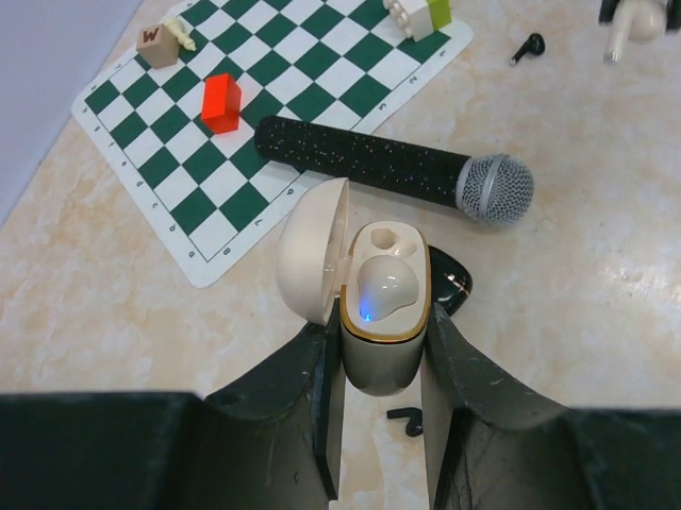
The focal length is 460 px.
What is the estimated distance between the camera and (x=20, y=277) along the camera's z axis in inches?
18.98

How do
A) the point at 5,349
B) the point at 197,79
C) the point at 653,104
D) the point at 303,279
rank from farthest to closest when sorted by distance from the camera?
the point at 197,79, the point at 5,349, the point at 653,104, the point at 303,279

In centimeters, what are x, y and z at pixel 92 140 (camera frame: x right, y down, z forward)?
(-27.0, -12.5, 52.5)

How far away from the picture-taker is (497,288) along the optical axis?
315 mm

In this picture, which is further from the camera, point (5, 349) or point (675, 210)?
point (5, 349)

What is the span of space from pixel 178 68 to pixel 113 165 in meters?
0.128

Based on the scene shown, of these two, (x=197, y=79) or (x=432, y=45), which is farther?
(x=197, y=79)

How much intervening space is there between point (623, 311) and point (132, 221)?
42.6 cm

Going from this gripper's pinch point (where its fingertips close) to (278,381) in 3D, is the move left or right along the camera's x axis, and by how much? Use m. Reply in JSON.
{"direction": "left", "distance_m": 0.025}

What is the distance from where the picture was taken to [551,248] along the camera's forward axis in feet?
1.025

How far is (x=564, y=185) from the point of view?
1.068ft

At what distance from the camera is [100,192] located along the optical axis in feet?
1.604

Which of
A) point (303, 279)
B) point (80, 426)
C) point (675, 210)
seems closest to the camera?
point (80, 426)

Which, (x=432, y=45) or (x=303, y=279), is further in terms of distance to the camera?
(x=432, y=45)

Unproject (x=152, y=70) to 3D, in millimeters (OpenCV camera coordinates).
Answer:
(-209, -207, 534)

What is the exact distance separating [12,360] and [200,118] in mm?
285

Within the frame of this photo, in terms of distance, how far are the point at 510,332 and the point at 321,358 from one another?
23.6 cm

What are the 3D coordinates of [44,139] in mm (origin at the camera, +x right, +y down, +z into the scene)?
(-338, -132, 555)

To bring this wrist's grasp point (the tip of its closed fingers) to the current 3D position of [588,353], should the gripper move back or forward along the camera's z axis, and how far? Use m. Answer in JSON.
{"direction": "forward", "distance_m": 0.132}

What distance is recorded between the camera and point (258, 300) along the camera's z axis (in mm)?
378

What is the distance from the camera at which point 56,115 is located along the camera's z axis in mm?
561

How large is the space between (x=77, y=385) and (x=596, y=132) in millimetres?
471

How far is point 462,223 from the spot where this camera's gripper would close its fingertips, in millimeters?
213

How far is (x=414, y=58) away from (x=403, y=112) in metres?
0.058

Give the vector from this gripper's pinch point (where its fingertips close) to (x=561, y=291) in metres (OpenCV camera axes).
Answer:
(0.136, 0.006, 0.151)

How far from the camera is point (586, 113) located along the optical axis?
34.0 centimetres

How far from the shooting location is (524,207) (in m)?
0.299
